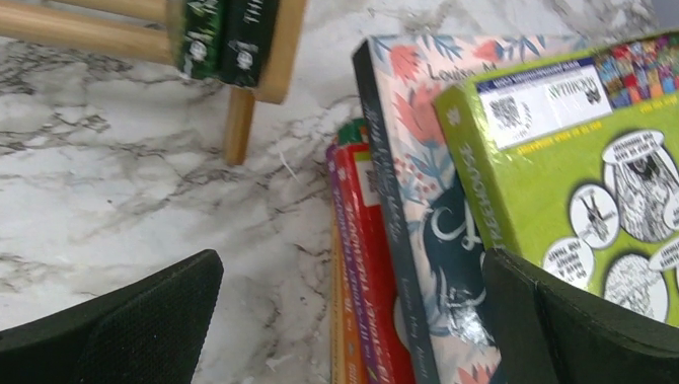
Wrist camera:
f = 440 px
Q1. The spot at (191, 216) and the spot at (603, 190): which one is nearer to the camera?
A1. The spot at (603, 190)

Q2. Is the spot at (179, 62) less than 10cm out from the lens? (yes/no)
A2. No

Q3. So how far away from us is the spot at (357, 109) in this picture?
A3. Roughly 35.2cm

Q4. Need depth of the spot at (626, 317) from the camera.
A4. Roughly 8.2cm

